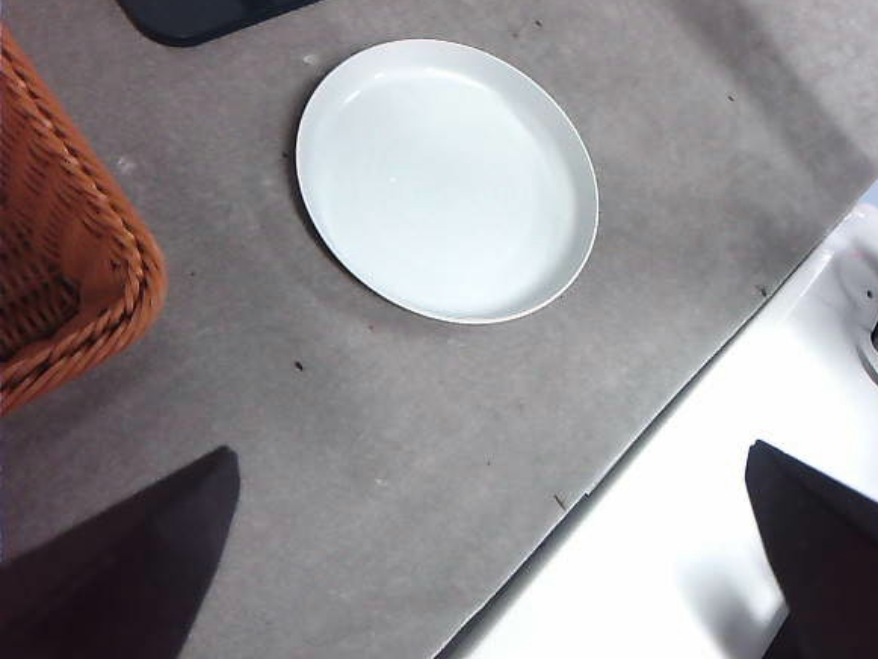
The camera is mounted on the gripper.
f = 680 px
The brown wicker basket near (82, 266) appears at a camera distance of 30.8cm.
I need to move sideways to line up with the white-looking plate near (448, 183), and the move is 3.0cm left.
The depth of the white-looking plate is 42.3cm.
